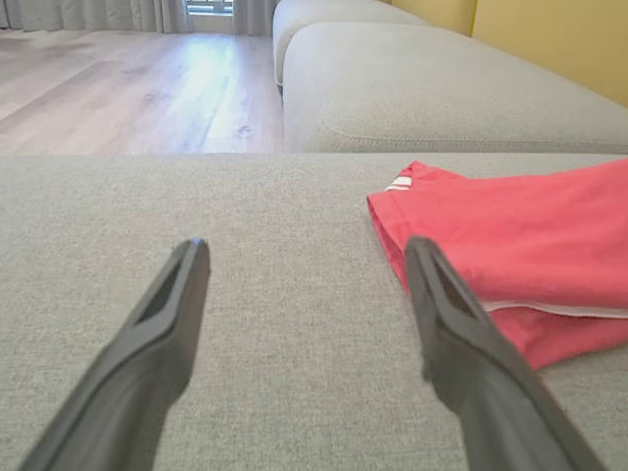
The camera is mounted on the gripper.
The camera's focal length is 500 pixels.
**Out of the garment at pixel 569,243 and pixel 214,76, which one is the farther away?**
pixel 214,76

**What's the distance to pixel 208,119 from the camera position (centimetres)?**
roughly 175.4cm

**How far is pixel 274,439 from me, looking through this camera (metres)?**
roughly 0.201m

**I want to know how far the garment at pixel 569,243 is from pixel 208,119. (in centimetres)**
roughly 162.6cm

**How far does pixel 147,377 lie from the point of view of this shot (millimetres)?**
roughly 73mm

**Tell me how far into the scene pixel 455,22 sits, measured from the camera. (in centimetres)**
roughly 169.9cm

